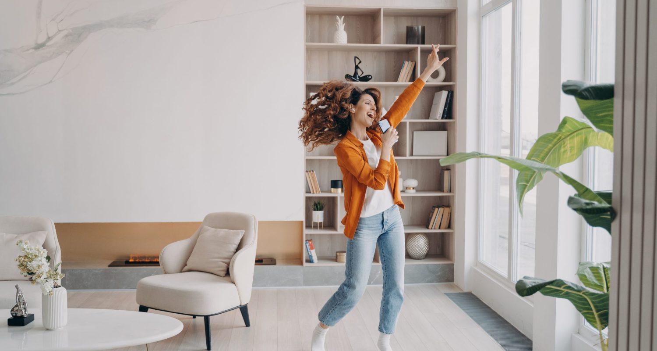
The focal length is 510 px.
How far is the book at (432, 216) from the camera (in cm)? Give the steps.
Endpoints: (436, 206), (429, 229)
True size ~ 22.2 cm
Size in pixels = sqrt((436 - 429)**2 + (229 - 206)**2) = 24 px
Distance = focal length * true size / size in pixels = 510 * 22.2 / 24 = 471.8 cm
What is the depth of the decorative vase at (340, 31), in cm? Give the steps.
Endpoints: (341, 16), (341, 44)
True size ~ 24.7 cm
Size in pixels = 44 - 16 = 28 px
Distance = focal length * true size / size in pixels = 510 * 24.7 / 28 = 449.9 cm
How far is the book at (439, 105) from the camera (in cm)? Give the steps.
Endpoints: (442, 90), (435, 119)
True size ~ 27.0 cm
Size in pixels = sqrt((442 - 435)**2 + (119 - 90)**2) = 30 px
Distance = focal length * true size / size in pixels = 510 * 27.0 / 30 = 459.0 cm
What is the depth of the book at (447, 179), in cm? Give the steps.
Endpoints: (447, 168), (447, 192)
True size ~ 22.0 cm
Size in pixels = 192 - 168 = 24 px
Distance = focal length * true size / size in pixels = 510 * 22.0 / 24 = 467.5 cm
